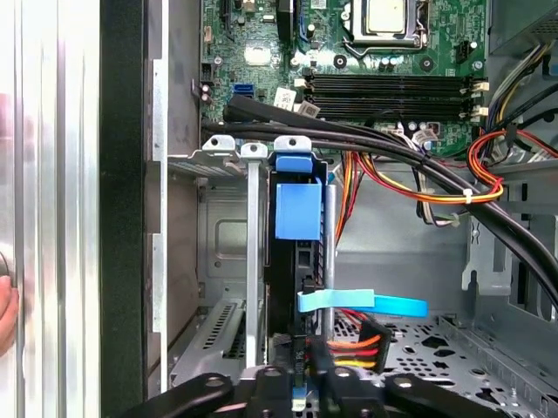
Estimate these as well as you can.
* **estimated depth of the surface at (506, 360):** 233 mm
* **lens-to-surface at (155, 234) distance:** 153 mm
* **the surface at (303, 382) depth:** 138 mm
* **estimated 3D distance, the surface at (506, 360) to the surface at (249, 318):** 188 mm
* **range to the surface at (269, 402):** 92 mm
* **estimated depth of the surface at (249, 318):** 167 mm
* **3D distance between the surface at (155, 234) and the surface at (269, 402):** 90 mm
* **the surface at (147, 279) → the surface at (303, 382) length:** 79 mm
